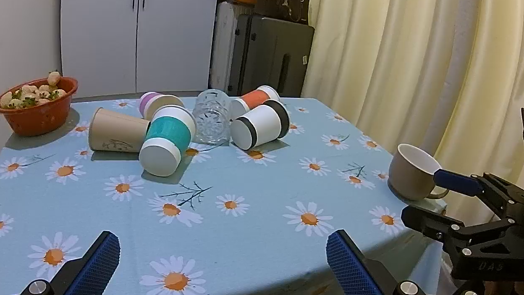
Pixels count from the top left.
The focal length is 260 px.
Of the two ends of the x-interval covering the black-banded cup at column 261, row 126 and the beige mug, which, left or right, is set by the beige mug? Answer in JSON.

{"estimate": "right"}

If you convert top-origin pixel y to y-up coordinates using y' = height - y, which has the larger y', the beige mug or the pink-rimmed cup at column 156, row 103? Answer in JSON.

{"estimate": "the pink-rimmed cup"}

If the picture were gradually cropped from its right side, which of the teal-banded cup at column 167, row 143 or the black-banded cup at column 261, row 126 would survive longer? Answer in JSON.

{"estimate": "the teal-banded cup"}

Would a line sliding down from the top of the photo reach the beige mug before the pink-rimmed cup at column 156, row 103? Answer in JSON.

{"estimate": "no"}

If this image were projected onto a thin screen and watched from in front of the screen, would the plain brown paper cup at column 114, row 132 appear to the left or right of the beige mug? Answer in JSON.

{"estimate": "left"}

